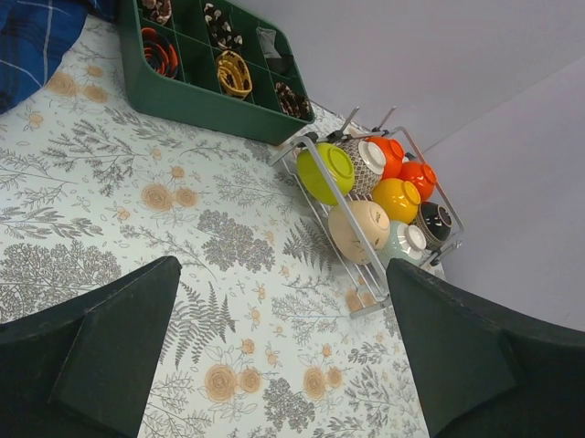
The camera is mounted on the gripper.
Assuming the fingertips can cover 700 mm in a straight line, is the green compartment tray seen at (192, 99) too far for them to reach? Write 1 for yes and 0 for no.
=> 0
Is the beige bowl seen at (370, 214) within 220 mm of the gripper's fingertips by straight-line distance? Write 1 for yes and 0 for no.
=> 0
